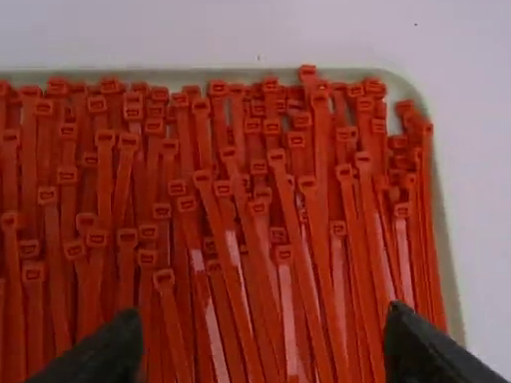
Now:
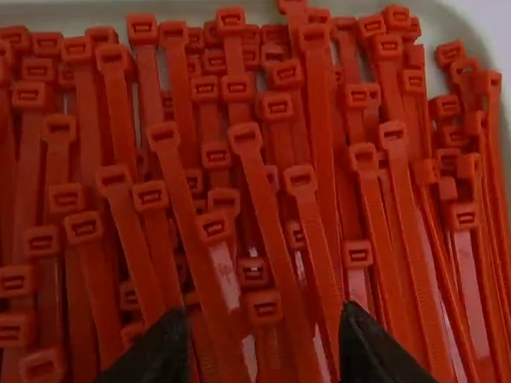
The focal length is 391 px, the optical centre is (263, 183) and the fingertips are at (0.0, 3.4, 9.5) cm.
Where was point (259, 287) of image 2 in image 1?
[281, 243]
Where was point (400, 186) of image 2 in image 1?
[365, 190]
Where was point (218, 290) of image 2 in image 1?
[259, 244]
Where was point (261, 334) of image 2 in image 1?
[282, 268]
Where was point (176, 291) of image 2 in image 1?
[235, 243]
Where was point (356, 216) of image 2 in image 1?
[338, 207]
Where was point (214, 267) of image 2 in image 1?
[257, 231]
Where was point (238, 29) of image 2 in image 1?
[274, 90]
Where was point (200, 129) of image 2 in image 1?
[248, 150]
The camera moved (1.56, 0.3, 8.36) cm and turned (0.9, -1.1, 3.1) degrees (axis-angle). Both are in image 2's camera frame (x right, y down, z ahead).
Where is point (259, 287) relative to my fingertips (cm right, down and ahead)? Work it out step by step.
In image 1: (281, 243)
Lens distortion: small
Without the rotation = (281, 243) rotated by (-0.9, 1.1, -3.1) degrees = (292, 248)
Shift in y = 248 − 287 = -39 px
Pixels from centre = 248 − 183 = 65 px
Depth = (focal length × move down − pixels from centre × move ahead) / shift = (391 × 0.3 − 65 × 8.36) / (-39) = (117.3 − 543.4) / (-39) = -426.1 / (-39) = 10.9 cm
Right of the camera = (x − centre x) × depth / focal length = (259 − 263) × 10.9 / 391 = -0.1 cm
Down from the camera = (y − centre y) × depth / focal length = (287 − 183) × 10.9 / 391 = 2.9 cm
Offset = (right, down, depth) − fingertips = (-0.1, 2.9, 10.9) − (0.0, 3.4, 9.5) = (-0.1, -0.5, 1.4) cm
Is that point where the fingertips would close? no
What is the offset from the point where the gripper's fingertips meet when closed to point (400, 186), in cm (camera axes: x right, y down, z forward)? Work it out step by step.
In image 1: (365, 190)
Lens distortion: small
Without the rotation = (365, 190) rotated by (-0.9, 1.1, -3.1) degrees = (373, 190)
Shift in x = 373 − 400 = -27 px
Pixels from centre = 373 − 263 = 110 px
Depth = (focal length × move right − pixels from centre × move ahead) / shift = (391 × 1.56 − 110 × 8.36) / (-27) = (609.96 − 919.6) / (-27) = -309.64 / (-27) = 11.5 cm
Right of the camera = (x − centre x) × depth / focal length = (400 − 263) × 11.5 / 391 = 4.0 cm
Down from the camera = (y − centre y) × depth / focal length = (186 − 183) × 11.5 / 391 = 0.1 cm
Offset = (right, down, depth) − fingertips = (4.0, 0.1, 11.5) − (0.0, 3.4, 9.5) = (4.0, -3.3, 2.0) cm
Is that point where the fingertips would close? no
